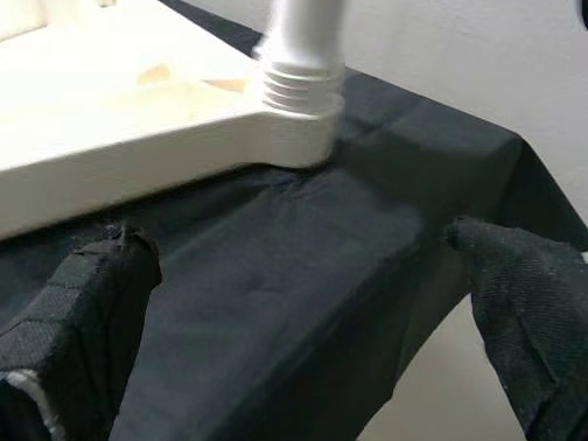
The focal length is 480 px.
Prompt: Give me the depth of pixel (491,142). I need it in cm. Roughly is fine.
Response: about 37 centimeters

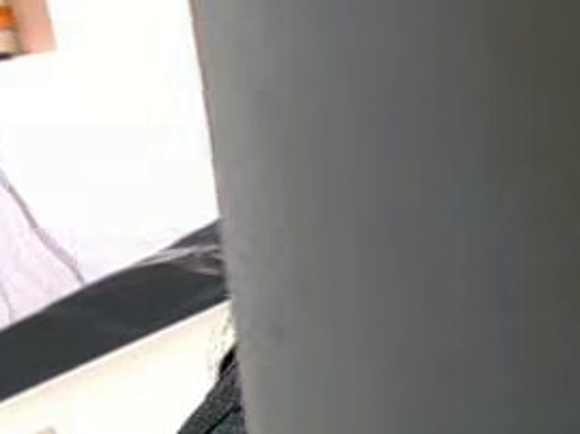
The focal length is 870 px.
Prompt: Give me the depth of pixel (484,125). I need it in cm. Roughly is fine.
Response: about 5 centimeters

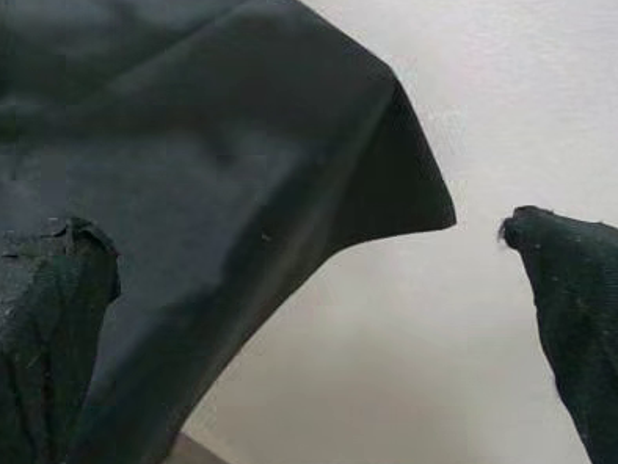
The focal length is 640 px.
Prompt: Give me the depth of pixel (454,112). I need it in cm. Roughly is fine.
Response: about 48 centimeters

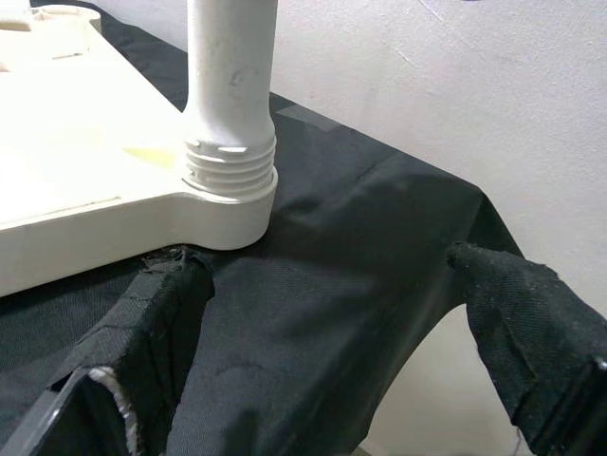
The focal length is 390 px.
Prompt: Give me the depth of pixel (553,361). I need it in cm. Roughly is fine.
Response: about 7 centimeters

